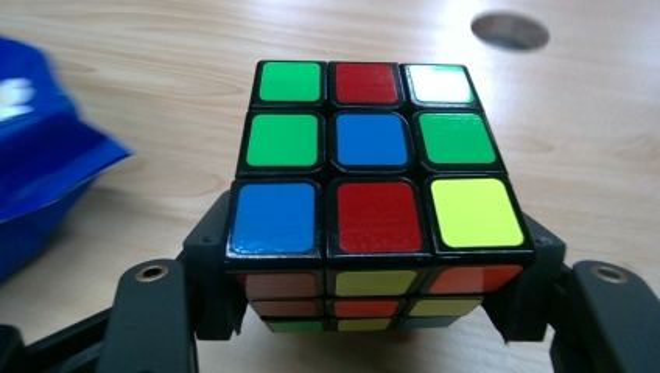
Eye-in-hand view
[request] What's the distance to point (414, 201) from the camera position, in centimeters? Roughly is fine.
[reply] 7
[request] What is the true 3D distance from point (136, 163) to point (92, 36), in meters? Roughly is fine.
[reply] 0.13
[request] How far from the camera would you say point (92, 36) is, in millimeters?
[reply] 220
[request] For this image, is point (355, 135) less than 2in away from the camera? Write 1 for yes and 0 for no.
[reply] 0
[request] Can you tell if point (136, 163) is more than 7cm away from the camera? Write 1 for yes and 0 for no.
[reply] 1
